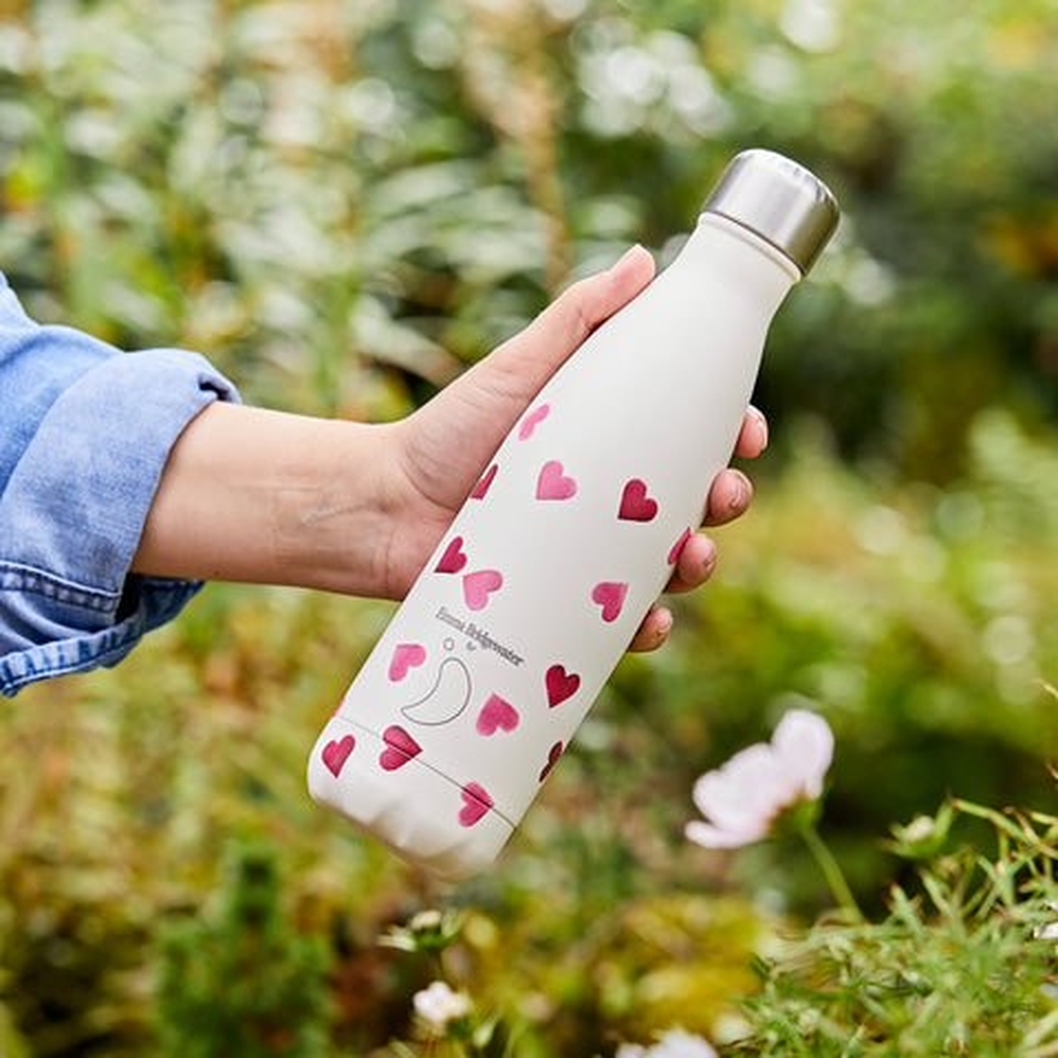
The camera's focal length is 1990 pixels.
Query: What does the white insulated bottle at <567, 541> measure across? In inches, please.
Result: Around 2.7 inches, I'd say.
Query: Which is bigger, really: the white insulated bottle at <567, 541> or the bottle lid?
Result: bigger is the white insulated bottle
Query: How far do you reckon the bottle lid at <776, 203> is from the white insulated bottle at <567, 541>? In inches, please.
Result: Estimated: 5.1 inches.
